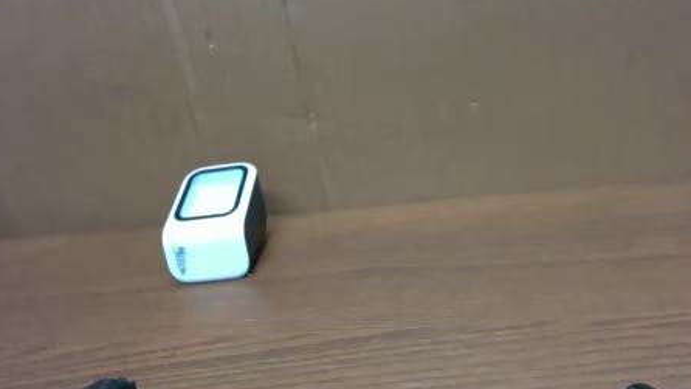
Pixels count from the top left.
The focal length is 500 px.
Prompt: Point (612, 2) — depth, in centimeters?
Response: 50.7 centimeters.

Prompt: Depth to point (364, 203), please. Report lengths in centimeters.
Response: 64.9 centimeters.

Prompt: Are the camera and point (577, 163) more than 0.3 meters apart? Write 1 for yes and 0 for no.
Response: 1

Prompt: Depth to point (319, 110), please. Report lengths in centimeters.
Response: 61.3 centimeters.

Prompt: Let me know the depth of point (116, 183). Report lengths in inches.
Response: 27.9 inches.

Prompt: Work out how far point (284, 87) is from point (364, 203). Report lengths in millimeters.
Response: 174 millimeters.

